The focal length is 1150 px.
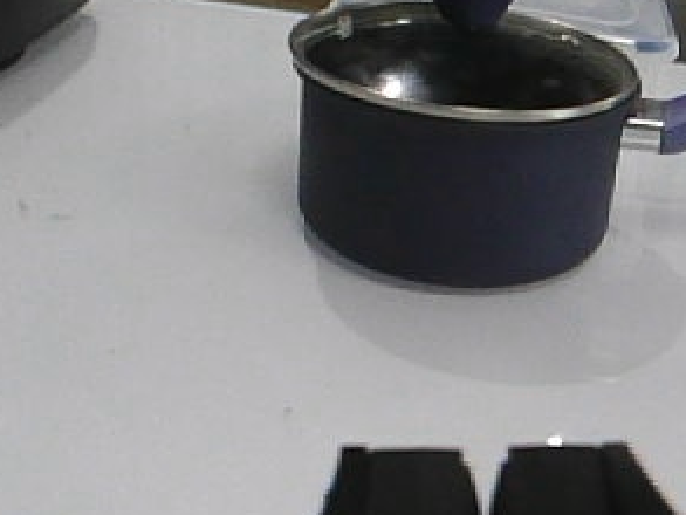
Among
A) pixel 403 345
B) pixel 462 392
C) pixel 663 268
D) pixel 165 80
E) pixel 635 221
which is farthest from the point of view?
pixel 165 80

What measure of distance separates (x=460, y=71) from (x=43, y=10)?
1.208 ft

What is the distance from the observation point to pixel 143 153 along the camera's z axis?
675 mm

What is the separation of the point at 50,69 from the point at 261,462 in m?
0.44

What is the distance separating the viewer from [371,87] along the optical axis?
1.776ft

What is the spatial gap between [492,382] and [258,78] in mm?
383

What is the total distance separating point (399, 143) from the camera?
523mm

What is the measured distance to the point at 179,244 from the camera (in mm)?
579

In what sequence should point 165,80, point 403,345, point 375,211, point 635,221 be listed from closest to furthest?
point 403,345, point 375,211, point 635,221, point 165,80

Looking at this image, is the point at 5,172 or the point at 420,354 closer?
the point at 420,354

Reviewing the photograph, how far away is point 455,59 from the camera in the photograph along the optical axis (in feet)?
1.86

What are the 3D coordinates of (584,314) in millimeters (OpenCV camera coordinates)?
(114, 27, 539)

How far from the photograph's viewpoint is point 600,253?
59.8 centimetres

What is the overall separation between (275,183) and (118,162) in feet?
0.29

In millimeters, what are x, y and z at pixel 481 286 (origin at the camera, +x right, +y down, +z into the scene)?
(67, 14, 554)

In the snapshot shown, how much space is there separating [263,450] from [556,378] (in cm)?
13.3

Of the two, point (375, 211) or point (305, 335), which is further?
point (375, 211)

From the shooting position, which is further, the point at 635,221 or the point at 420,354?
the point at 635,221

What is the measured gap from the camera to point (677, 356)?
20.16 inches

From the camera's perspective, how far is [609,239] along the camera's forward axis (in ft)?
2.01

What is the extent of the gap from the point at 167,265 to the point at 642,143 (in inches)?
9.79

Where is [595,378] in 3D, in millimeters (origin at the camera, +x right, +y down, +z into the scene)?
(109, 52, 492)

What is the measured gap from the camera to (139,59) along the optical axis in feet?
2.68
